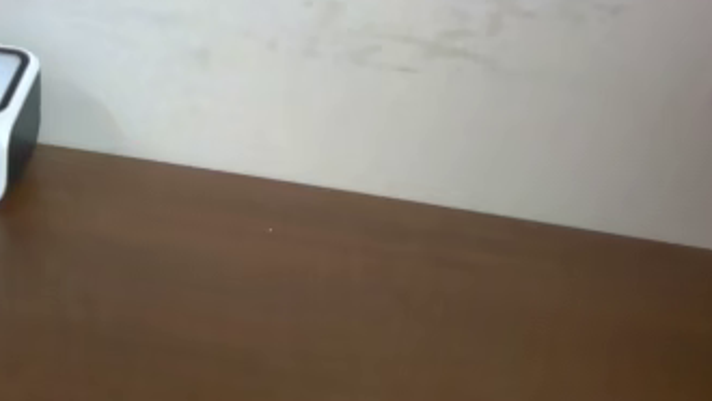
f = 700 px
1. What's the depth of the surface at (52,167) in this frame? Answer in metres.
0.568
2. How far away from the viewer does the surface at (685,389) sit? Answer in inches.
18.3
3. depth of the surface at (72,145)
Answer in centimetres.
61.0
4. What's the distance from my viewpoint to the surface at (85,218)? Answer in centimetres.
49.9
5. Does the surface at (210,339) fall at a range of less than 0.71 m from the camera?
Yes.
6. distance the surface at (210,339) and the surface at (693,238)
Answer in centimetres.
47.3
